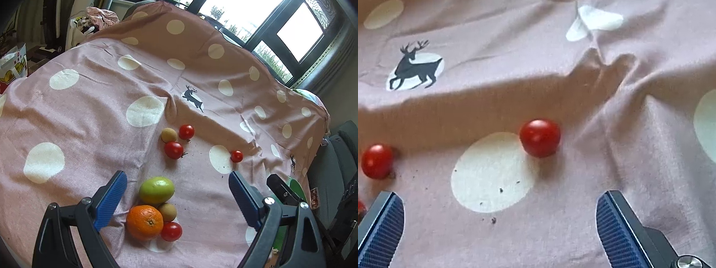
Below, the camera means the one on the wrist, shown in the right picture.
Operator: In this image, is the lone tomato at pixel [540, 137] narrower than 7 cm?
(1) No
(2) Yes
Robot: 2
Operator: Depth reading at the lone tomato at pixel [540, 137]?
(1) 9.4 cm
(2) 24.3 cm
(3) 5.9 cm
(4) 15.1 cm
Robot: 2
